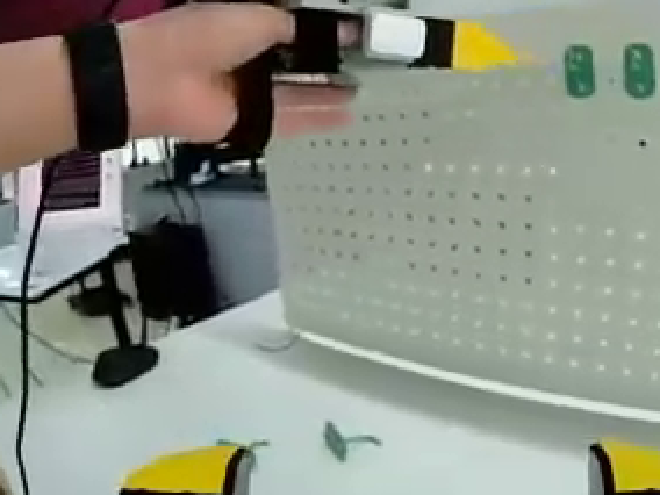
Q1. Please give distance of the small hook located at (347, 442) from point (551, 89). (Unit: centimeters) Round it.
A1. Approximately 36 centimeters

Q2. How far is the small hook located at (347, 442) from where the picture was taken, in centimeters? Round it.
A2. Approximately 43 centimeters

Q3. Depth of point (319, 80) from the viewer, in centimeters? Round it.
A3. Approximately 27 centimeters

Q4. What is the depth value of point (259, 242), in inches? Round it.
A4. Approximately 95 inches

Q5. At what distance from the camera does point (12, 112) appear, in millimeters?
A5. Approximately 179 millimeters

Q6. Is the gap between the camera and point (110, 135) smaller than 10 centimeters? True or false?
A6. False

